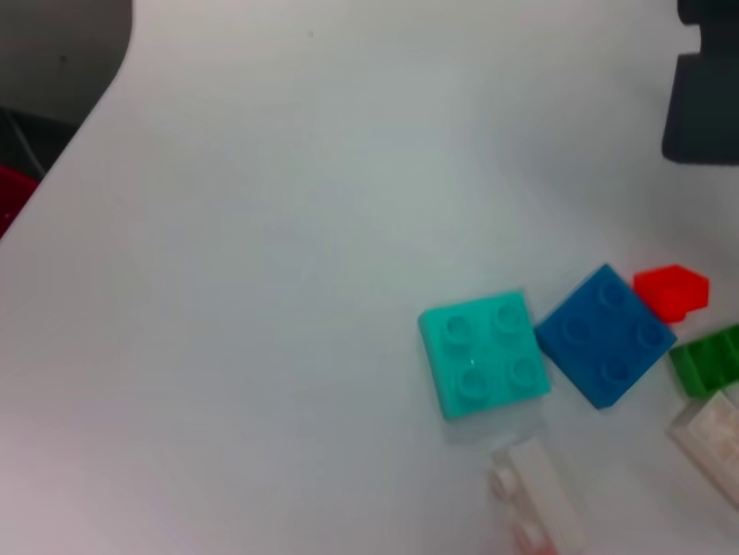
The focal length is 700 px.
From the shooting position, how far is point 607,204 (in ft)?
0.758

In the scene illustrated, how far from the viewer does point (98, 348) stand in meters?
0.195

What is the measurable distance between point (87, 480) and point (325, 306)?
78 mm

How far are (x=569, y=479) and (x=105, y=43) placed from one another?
695 millimetres

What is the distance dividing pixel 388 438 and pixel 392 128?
0.098 metres

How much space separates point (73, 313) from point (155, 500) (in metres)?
0.056

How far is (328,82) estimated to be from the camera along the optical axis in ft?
0.748

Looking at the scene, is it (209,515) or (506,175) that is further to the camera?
(506,175)

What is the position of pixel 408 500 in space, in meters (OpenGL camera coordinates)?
(0.009, -0.061, -0.197)

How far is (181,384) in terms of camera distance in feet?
0.642

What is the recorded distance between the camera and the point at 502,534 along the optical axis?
198 millimetres

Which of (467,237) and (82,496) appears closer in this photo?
(82,496)

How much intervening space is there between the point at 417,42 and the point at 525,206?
2.63 inches

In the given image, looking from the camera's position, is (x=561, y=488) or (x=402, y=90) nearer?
(x=561, y=488)

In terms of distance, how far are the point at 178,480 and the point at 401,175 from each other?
112 mm

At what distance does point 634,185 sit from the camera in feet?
0.768

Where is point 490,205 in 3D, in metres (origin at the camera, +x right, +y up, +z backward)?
(0.037, 0.025, -0.225)

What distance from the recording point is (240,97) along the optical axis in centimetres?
22.2

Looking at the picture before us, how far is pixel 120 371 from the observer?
0.637 ft

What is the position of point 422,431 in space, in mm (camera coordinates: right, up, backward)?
(13, -43, -202)

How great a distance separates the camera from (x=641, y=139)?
24.0cm
